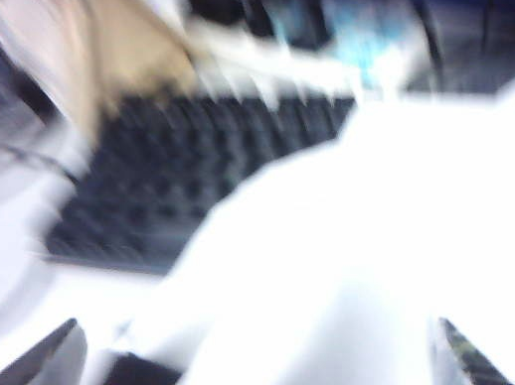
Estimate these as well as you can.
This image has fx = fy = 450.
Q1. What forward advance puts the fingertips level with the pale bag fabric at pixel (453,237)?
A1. 6.4cm

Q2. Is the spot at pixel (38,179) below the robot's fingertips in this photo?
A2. no

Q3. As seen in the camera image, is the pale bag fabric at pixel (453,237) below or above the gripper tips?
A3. above

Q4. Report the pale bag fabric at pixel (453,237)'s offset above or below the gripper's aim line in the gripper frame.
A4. down 3.5cm

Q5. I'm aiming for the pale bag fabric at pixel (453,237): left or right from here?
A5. right

